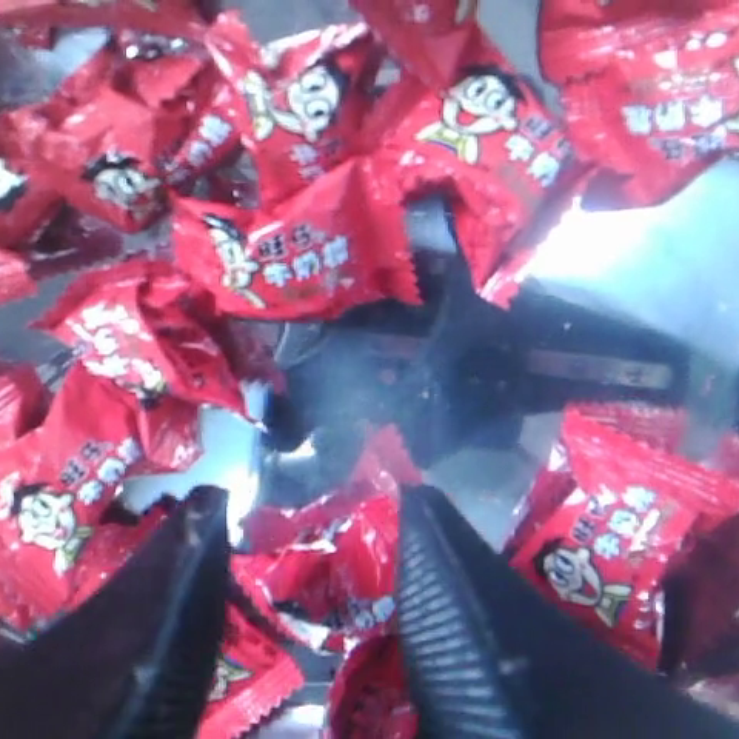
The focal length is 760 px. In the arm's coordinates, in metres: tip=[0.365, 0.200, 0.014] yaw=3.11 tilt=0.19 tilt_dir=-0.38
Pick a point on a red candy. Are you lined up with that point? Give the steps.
Red candy: at (321, 254)
Where the gripper would land: (342, 462)
Offset right in the picture ≈ -0.002 m
Offset up in the picture ≈ 0.044 m
Picture right, in the arm's axes = (cos(yaw), sin(yaw)) = (cos(3.11), sin(3.11)) = (-1.000, 0.032)
Picture up, in the arm's axes = (-sin(yaw), cos(yaw)) = (-0.032, -1.000)
Move = offset right × picture right + offset up × picture up = -0.002 × (-1.000, 0.032) + 0.044 × (-0.032, -1.000) = (0.001, -0.044) m
New position = tip + move = (0.365, 0.200) + (0.001, -0.044) = (0.366, 0.156) m
Length of the move = √(0.001² + (-0.044)²) = 0.044 m
Lined up (within 0.02 m)? 0.044 ≥ 0.02, so no
